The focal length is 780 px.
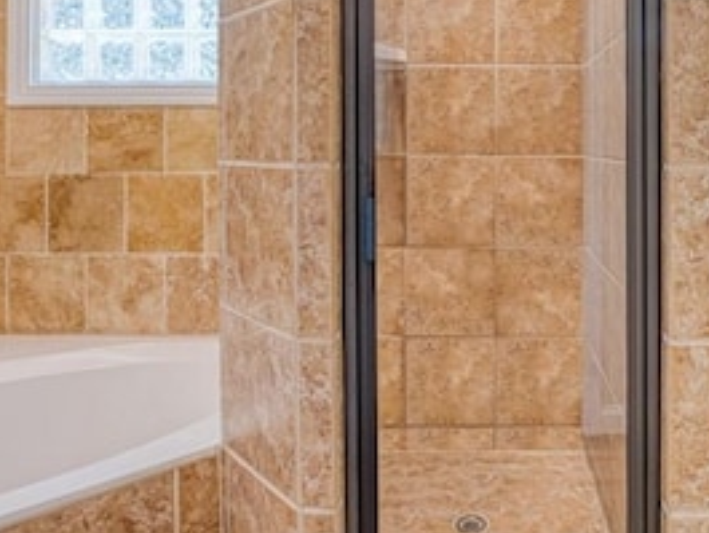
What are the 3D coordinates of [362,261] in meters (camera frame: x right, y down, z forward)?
(0.03, -0.02, 1.65)

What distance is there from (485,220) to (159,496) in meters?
1.23

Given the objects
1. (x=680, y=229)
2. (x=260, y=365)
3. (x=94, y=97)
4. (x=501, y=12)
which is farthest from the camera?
(x=94, y=97)

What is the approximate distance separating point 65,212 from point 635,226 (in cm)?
234

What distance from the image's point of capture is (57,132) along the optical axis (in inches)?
126

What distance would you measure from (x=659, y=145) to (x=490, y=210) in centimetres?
113

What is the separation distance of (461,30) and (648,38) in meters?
1.08

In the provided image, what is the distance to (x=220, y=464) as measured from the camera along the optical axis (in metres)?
2.07

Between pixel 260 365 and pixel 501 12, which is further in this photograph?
pixel 501 12

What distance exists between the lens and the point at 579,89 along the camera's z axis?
2.34 metres

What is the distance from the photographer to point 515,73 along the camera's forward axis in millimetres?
2493

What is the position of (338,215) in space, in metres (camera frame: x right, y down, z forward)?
(-0.02, -0.11, 1.62)

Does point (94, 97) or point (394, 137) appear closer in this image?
point (394, 137)

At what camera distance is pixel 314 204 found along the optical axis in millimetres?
1606

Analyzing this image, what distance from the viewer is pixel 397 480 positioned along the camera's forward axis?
8.49 ft

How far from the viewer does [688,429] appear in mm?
1478

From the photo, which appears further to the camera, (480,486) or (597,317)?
(480,486)

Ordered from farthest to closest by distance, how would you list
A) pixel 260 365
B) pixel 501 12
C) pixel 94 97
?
pixel 94 97, pixel 501 12, pixel 260 365

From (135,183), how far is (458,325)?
1.34 m

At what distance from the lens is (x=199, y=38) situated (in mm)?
3063

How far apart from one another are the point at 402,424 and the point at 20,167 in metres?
1.73

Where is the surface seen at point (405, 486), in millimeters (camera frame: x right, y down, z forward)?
(181, 671, 2543)

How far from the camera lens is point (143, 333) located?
3.20 m
